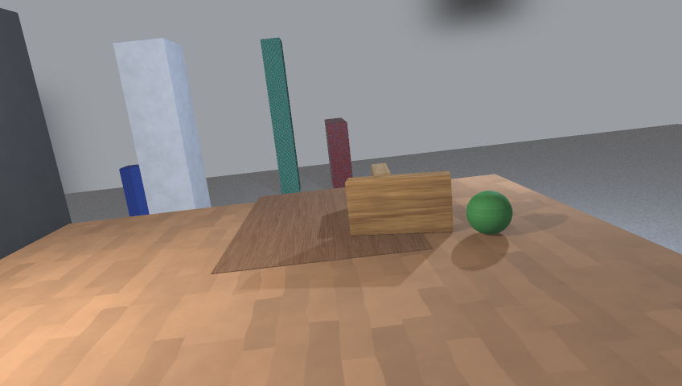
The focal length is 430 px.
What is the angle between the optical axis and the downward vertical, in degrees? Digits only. 77
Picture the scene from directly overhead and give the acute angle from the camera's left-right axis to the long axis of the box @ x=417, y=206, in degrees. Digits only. 10
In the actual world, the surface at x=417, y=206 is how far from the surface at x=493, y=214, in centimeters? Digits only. 11.7
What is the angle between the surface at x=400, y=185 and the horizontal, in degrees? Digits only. 90
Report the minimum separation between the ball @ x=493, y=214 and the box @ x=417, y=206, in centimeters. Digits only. 2.1
